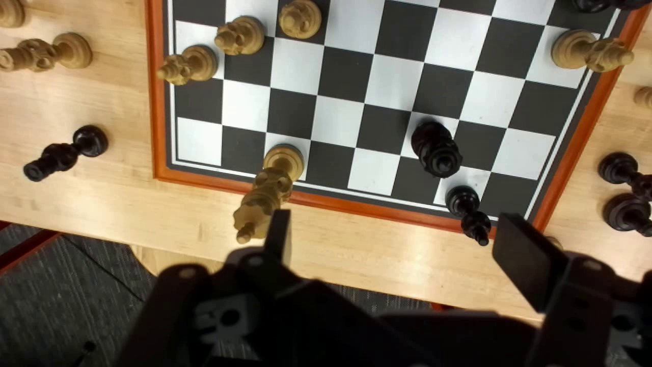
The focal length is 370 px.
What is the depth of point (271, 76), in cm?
31.0
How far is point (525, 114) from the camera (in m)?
0.305
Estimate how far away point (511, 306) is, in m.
0.416
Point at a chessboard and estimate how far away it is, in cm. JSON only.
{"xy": [392, 78], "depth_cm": 30.3}
